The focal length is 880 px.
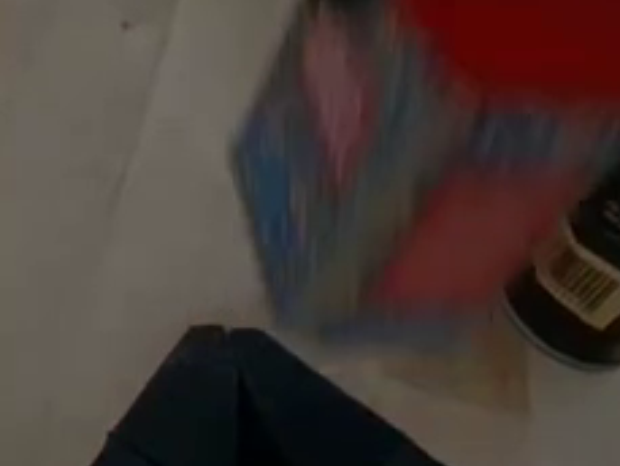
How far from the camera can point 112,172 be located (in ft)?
0.88

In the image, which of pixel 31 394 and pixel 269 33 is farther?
pixel 269 33

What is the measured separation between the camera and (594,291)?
0.26 meters

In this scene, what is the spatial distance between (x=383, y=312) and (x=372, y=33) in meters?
0.05

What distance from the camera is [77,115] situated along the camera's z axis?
27.8cm

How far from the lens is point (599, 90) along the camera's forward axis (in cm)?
14.8

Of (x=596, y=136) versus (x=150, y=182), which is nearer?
(x=596, y=136)

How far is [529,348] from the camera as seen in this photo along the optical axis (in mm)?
282

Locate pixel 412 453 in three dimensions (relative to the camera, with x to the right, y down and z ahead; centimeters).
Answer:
(0.8, 1.8, 7.6)

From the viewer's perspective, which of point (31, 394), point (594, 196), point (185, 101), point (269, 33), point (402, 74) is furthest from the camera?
point (269, 33)

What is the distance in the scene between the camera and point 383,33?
15.2 cm

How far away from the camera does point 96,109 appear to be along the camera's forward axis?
0.28m

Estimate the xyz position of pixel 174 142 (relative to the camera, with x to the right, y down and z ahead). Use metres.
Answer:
(-0.045, -0.030, 0.285)

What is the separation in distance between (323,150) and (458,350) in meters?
0.13

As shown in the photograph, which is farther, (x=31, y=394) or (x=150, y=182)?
(x=150, y=182)

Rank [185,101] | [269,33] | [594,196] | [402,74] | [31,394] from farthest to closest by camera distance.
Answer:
1. [269,33]
2. [185,101]
3. [594,196]
4. [31,394]
5. [402,74]

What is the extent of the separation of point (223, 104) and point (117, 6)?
0.190 feet

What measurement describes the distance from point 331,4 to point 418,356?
0.432 feet

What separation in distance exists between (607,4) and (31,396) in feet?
0.51

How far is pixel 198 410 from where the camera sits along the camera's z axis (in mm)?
81

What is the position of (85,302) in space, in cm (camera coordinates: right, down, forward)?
(-6.3, 1.9, 23.8)

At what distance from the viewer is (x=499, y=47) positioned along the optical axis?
14.7 centimetres
